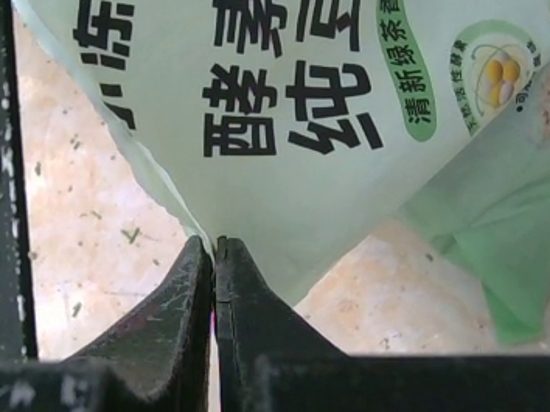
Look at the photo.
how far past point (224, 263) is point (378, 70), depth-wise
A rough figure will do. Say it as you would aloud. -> Forty-nine millimetres
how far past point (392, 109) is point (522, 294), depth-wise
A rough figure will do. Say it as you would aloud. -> Ninety-five millimetres
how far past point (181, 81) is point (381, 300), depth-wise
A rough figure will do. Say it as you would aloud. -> One hundred sixty-two millimetres
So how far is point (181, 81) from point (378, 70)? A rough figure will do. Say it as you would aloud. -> Sixty millimetres
